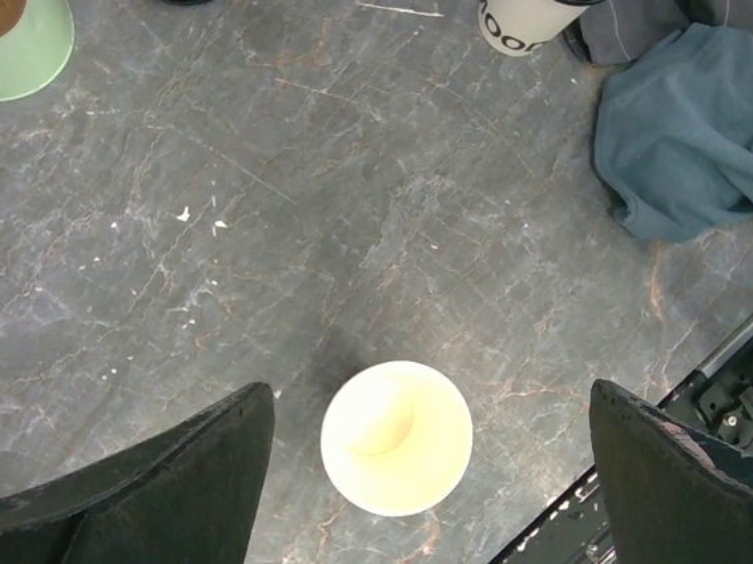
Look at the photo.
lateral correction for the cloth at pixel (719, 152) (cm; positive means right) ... +22.8
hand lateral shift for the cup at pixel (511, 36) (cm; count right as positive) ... +6.3
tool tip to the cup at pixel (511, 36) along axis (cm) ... 37.1
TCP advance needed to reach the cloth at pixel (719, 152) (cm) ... 30.9
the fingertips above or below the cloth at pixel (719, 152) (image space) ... below
